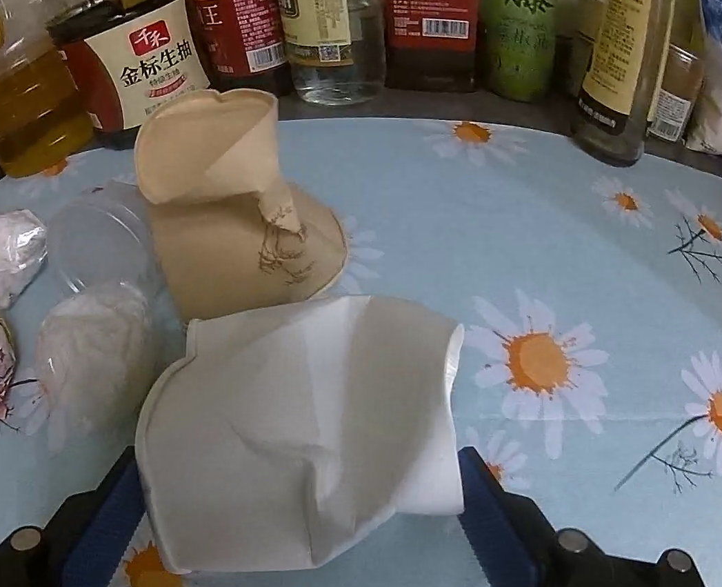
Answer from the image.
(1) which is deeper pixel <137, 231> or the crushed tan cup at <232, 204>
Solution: pixel <137, 231>
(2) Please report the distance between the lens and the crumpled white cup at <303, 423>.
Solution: 10.3 centimetres
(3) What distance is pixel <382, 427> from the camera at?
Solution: 9.8 centimetres
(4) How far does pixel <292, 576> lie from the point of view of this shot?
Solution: 11.0 centimetres
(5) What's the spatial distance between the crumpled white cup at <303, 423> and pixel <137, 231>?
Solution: 10.1 centimetres
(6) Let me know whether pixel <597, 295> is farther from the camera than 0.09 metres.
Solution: yes
